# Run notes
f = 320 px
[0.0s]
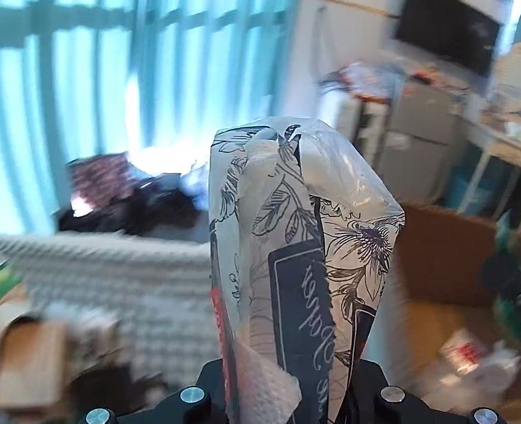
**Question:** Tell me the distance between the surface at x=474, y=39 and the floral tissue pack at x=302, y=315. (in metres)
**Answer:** 2.16 m

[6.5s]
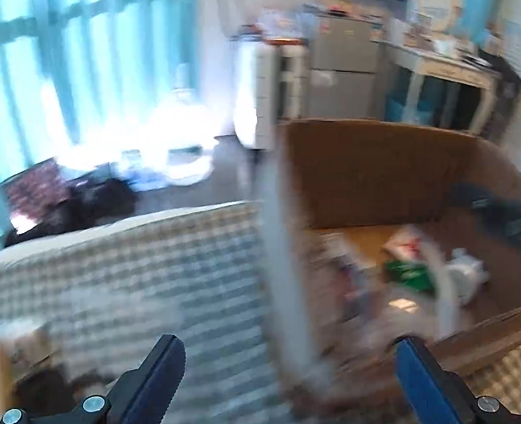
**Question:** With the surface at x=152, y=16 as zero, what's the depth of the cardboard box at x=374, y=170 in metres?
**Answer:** -1.17 m

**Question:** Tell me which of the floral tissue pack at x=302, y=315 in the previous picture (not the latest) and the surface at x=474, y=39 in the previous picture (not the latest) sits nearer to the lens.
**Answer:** the floral tissue pack at x=302, y=315 in the previous picture (not the latest)

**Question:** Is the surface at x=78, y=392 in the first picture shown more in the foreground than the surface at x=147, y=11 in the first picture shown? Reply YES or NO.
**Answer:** YES

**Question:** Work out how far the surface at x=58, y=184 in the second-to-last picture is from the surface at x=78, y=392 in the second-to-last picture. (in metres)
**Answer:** 1.22 m

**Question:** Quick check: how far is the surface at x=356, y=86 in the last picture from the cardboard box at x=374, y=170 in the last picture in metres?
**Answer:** 1.36 m

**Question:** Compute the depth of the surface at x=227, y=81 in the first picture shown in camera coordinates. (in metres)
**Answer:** 1.81 m

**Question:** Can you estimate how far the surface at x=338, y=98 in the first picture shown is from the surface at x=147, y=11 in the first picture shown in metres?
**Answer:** 1.23 m

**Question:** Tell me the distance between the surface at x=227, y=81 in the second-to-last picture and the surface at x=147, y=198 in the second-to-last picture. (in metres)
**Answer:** 0.87 m

